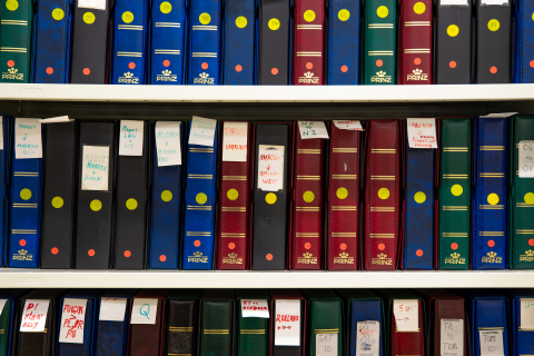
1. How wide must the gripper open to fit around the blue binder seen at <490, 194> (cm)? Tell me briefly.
Somewhere near 5.8cm.
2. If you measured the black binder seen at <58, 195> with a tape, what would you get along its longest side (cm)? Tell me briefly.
Best guess, 26.6cm.
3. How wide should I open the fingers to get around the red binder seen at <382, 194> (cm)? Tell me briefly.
Just about 6.6cm.
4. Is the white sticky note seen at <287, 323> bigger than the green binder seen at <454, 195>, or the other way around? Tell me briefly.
The green binder is bigger.
